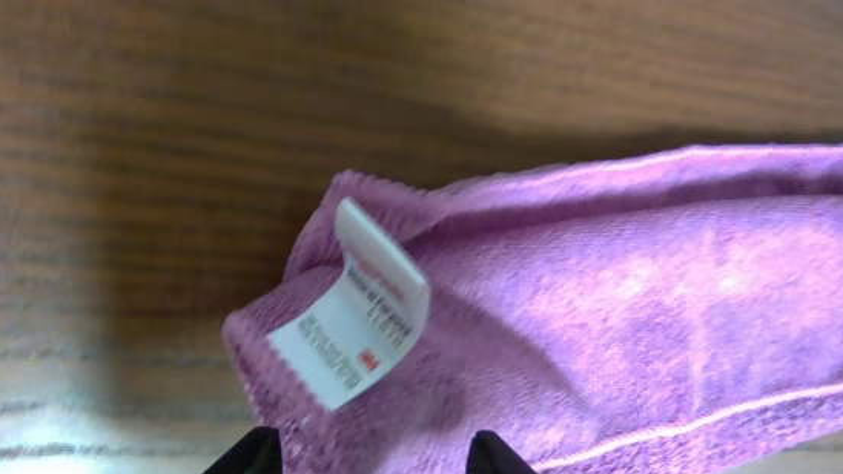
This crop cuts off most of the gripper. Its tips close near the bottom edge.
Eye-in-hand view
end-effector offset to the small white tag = left by 0.1 inches, up by 0.9 inches and forward by 0.3 inches
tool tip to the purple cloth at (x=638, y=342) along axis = 2.3 inches
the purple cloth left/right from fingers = right by 3.3 inches
